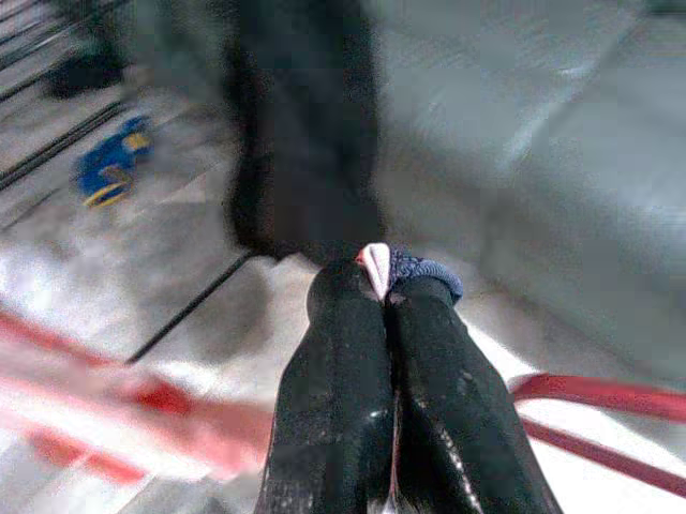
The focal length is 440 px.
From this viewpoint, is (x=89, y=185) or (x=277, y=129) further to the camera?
(x=89, y=185)

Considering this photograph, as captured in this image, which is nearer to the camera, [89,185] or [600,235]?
[600,235]

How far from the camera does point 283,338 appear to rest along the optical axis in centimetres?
88.1

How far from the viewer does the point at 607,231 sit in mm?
534

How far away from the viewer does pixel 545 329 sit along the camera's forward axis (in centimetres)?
85.4

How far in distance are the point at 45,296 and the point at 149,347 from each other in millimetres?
310

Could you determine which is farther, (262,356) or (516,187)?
(262,356)

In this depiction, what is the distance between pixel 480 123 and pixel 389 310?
59.4 cm

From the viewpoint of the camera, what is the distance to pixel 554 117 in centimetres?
59.8

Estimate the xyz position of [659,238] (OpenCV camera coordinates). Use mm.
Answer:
(368, -22, 506)

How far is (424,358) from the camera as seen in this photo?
0.209ft

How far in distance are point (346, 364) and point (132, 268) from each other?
1.06 m

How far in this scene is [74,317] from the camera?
37.39 inches

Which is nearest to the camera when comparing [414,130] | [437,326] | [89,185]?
[437,326]

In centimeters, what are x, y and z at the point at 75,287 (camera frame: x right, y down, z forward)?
(-62.2, 7.0, 99.1)

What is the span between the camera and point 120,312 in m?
0.94

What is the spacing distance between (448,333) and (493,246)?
0.68 m

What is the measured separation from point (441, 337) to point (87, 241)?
46.58 inches

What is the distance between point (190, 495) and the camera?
750 millimetres

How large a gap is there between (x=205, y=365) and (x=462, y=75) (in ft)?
2.32

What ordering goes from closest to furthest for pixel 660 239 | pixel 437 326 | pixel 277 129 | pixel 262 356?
pixel 437 326, pixel 277 129, pixel 660 239, pixel 262 356

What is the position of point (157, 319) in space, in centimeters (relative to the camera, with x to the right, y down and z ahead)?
(-40.4, 13.4, 92.3)

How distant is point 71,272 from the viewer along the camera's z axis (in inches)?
39.90
